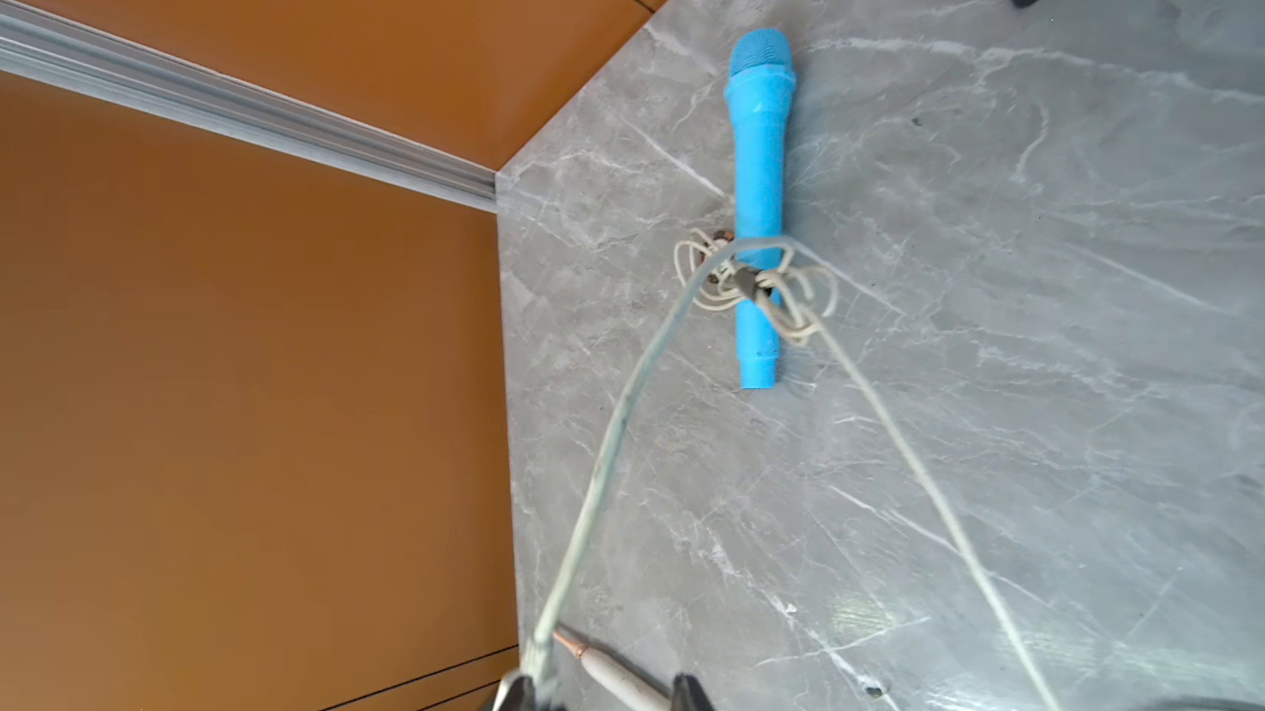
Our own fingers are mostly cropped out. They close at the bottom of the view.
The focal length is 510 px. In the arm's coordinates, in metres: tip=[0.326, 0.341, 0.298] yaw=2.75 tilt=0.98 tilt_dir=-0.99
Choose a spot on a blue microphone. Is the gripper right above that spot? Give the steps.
Blue microphone: pixel (764, 76)
Where the gripper would land: (1013, 527)
Error right in the picture ≈ -0.122 m
Error up in the picture ≈ 0.272 m
Picture right, in the arm's axes = (cos(yaw), sin(yaw)) = (cos(2.75), sin(2.75)) = (-0.924, 0.382)
Picture up, in the arm's axes = (-sin(yaw), cos(yaw)) = (-0.382, -0.924)
Move = error right × picture right + error up × picture up = -0.122 × (-0.924, 0.382) + 0.272 × (-0.382, -0.924) = (0.009, -0.298) m
New position = tip + move = (0.326, 0.341) + (0.009, -0.298) = (0.335, 0.043) m
Distance to move = √(0.009² + (-0.298)²) = 0.298 m
Lined up (within 0.02 m)? 0.298 ≥ 0.02, so no
